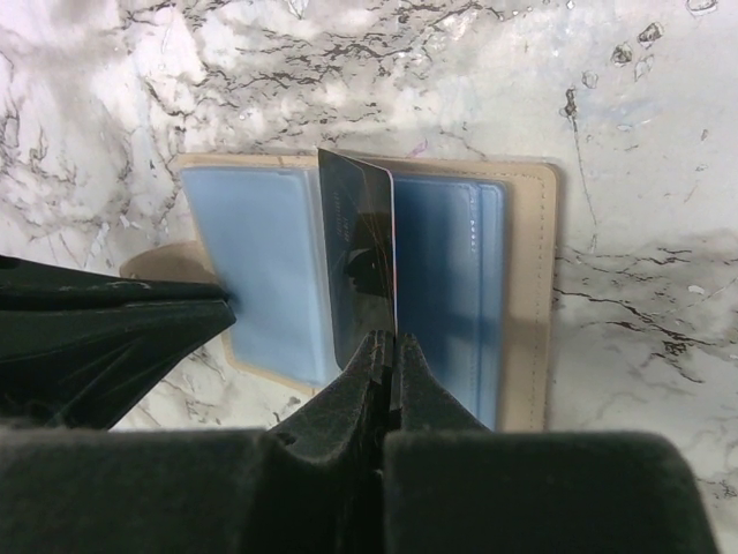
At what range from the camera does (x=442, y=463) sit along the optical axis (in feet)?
0.105

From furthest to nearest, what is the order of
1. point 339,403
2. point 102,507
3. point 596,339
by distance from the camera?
point 596,339 > point 339,403 > point 102,507

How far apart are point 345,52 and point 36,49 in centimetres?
19.7

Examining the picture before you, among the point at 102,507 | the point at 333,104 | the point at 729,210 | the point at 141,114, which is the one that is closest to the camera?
the point at 102,507

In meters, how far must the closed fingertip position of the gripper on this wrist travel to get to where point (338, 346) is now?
0.046

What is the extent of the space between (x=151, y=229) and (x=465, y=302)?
17.7 centimetres

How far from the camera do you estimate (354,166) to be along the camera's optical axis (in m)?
0.153

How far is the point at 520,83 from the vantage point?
13.4 centimetres

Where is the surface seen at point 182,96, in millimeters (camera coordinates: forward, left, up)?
(216, 77, 75)

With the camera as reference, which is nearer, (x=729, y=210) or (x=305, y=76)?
(x=729, y=210)

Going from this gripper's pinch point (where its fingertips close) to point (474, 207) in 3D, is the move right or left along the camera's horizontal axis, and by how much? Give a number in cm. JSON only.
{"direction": "right", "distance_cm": 2.3}

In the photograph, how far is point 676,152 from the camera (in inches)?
4.59

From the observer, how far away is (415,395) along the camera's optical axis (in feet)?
0.308

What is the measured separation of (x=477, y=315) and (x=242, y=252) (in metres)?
0.106

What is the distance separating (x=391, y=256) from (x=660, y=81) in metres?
0.083

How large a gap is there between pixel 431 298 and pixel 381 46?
81 mm

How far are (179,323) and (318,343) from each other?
0.056 m

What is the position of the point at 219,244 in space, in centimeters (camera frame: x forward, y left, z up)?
(22.1, 6.3, 1.4)

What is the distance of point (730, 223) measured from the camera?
114 millimetres

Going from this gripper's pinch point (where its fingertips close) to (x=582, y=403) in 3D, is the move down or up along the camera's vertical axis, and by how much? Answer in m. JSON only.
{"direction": "down", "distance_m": 0.020}

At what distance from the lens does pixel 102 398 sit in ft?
0.680

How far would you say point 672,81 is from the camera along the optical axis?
0.112 meters

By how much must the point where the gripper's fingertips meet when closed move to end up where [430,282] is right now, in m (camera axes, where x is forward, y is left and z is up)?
(0.014, -0.012, 0.018)

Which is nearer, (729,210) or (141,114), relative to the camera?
(729,210)

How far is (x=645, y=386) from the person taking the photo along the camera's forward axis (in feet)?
0.456

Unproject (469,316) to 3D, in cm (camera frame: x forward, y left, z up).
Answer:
(15.9, -3.3, -1.3)

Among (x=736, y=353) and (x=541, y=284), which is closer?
(x=736, y=353)
